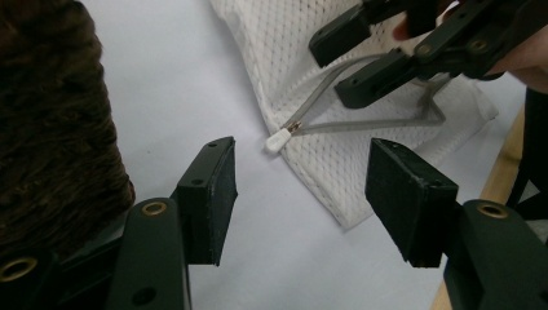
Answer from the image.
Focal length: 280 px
Which one's nearer, point (508, 93) or point (199, 158)? Tell me briefly. From the camera's viewpoint, the closer of point (508, 93) and point (199, 158) is point (199, 158).
How far does point (135, 97) lie from the point of view of this shot? No need to be exact. Tell me briefly. Point (135, 97) is at a depth of 168 mm.
what depth is point (390, 286) at
No need to be exact. Tell me briefly. The z-distance from the camera to point (390, 286) is 174 mm.
Checking: how far is point (168, 238) from my camera right now? No need to be exact. Tell me briefly. The estimated depth of point (168, 238) from the camera is 61 mm.
